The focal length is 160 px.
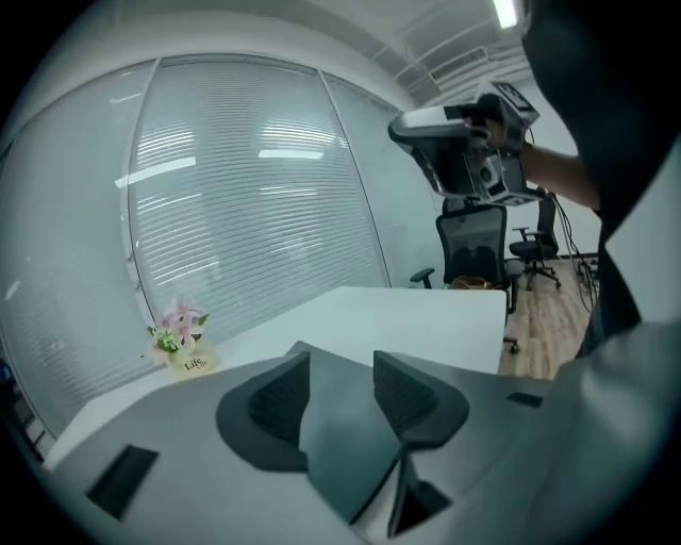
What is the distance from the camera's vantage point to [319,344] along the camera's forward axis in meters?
0.313

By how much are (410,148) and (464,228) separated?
3.630 ft

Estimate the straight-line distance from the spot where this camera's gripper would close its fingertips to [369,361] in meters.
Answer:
0.148

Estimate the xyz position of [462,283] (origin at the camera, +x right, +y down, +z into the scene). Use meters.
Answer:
(0.691, 0.060, 0.793)

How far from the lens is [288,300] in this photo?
600 mm

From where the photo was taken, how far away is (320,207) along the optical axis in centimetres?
70.0

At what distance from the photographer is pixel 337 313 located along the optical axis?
438mm

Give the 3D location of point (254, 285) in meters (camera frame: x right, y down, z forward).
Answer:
(-0.313, 0.046, 0.534)

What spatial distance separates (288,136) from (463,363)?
3.208 ft

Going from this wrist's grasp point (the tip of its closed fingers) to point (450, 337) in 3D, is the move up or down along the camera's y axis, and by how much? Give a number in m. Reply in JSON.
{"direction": "down", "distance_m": 0.048}

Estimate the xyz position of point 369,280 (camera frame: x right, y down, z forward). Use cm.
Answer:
(14.9, 3.9, 84.8)

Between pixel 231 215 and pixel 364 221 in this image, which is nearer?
pixel 231 215

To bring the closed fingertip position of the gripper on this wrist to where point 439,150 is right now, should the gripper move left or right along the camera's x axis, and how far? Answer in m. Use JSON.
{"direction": "right", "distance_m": 0.102}

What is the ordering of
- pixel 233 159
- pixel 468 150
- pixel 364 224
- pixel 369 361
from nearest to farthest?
pixel 468 150
pixel 369 361
pixel 233 159
pixel 364 224

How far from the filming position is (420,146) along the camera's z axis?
136 mm

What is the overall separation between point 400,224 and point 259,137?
3.143ft

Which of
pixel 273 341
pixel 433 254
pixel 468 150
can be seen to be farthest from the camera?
pixel 433 254

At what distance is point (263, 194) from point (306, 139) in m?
0.398

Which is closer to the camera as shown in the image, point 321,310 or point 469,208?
point 321,310

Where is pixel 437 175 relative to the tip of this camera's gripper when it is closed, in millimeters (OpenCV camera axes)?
(107, -171, 48)

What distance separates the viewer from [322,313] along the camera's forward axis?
1.530 feet

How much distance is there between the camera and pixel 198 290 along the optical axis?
16.68 inches

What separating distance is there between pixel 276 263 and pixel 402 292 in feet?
1.496

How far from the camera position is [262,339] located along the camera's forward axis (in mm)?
394

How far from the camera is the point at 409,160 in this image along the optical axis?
4.014ft

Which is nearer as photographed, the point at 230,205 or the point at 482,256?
the point at 230,205

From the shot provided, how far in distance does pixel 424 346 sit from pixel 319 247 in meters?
0.567
